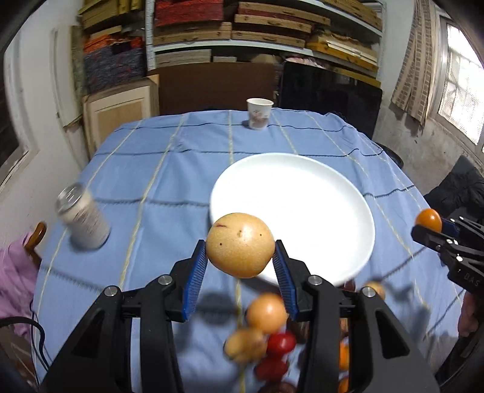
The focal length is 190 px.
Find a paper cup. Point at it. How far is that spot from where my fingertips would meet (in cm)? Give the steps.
Where the fingertips would meet: pixel (239, 247), depth ≈ 13.1 cm
Paper cup: pixel (259, 113), depth ≈ 47.0 cm
Forward = object depth - fingertip depth = 47.0 - 13.1 = 33.9 cm
Right of the fingertips ≈ 5.6 cm
Down from the fingertips ≈ -26.9 cm
Straight-line distance = √(forward² + right² + down²) = √(33.9² + 5.6² + (-26.9)²) = 43.6 cm
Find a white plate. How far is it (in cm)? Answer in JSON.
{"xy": [302, 206], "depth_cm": 29.4}
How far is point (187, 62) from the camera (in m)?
1.01
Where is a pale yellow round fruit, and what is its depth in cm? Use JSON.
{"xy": [240, 245], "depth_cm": 10.5}
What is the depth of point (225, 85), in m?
1.11
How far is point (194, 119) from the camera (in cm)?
54.9
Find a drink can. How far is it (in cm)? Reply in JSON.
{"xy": [83, 221], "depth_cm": 18.2}
